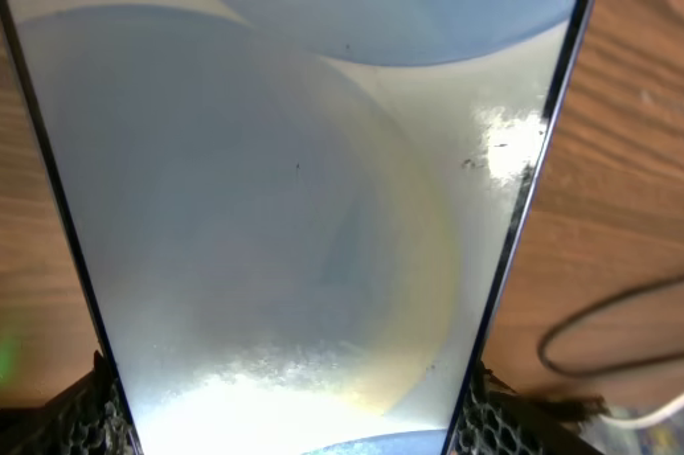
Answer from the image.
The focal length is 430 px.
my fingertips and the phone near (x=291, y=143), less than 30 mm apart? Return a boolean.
False
